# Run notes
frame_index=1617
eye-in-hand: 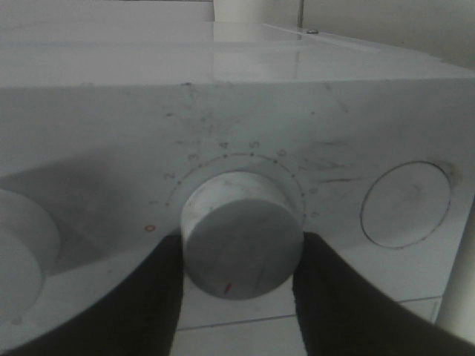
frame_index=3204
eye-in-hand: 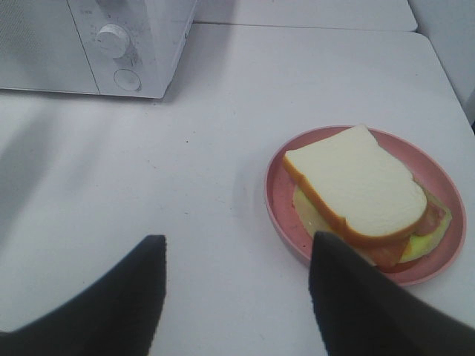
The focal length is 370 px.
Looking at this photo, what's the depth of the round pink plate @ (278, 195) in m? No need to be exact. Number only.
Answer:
0.42
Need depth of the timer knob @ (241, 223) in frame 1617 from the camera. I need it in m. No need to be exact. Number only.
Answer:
0.11
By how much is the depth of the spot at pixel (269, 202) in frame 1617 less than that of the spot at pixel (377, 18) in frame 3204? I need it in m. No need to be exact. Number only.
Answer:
0.61
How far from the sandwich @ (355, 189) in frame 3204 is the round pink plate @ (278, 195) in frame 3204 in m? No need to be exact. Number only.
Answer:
0.09
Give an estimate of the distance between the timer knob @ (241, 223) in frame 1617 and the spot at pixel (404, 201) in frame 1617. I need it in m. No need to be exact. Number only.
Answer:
0.07
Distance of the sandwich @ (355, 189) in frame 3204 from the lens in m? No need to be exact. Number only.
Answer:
0.36
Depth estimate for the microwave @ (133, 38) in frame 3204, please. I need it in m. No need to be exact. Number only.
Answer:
0.46
